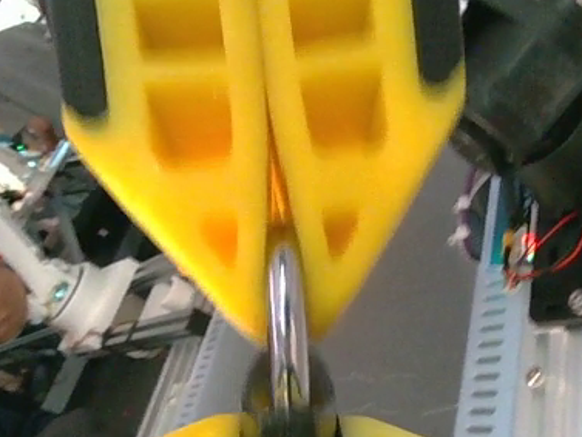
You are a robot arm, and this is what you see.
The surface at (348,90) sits 7.6 cm from the camera.
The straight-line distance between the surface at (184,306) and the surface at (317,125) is 74.4 cm.
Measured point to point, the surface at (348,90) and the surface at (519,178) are 31.7 cm apart.
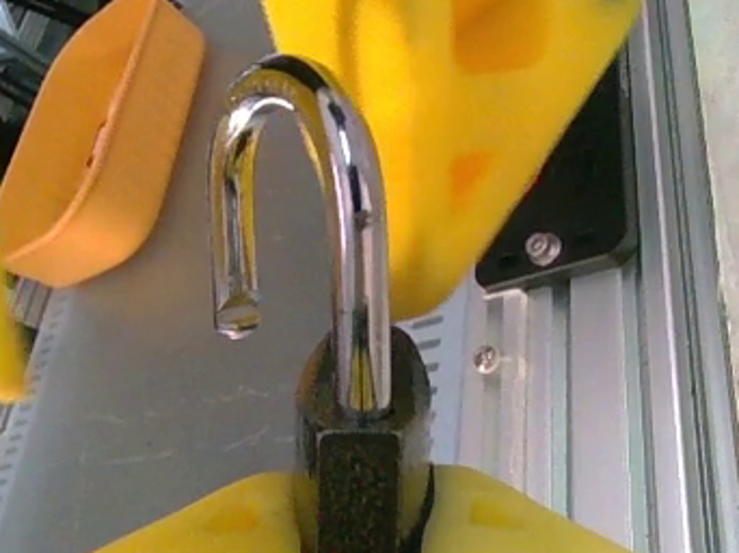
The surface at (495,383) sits 34.0 cm from the camera.
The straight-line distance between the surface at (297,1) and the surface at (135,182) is 50.6 cm.
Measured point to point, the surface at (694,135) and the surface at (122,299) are 40.5 cm apart.
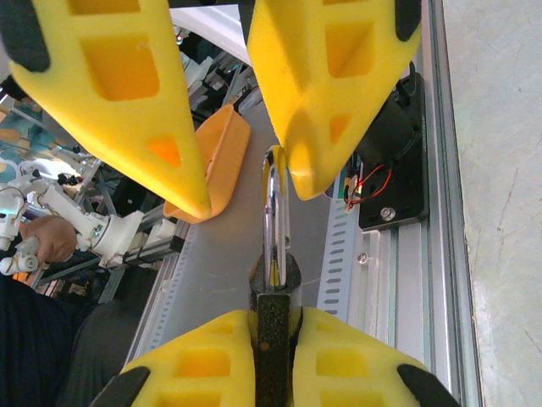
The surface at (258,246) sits 47.4 cm from the camera.
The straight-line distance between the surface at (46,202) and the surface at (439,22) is 89.9 cm.
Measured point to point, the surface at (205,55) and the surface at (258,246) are 101.0 cm apart.
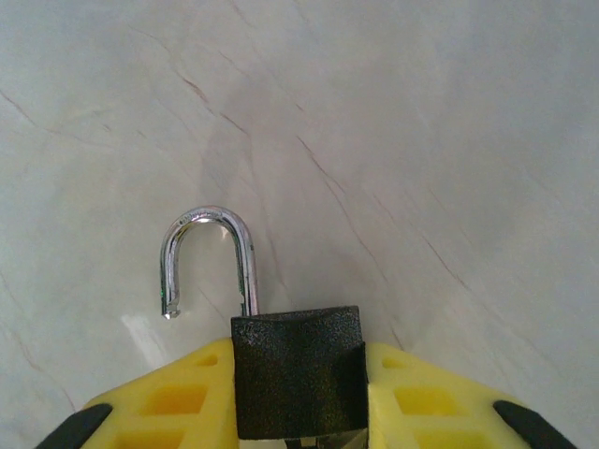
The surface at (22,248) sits 11.2 cm from the camera.
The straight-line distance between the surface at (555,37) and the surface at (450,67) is 3.0 cm.
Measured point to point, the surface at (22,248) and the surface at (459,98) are 13.8 cm apart.
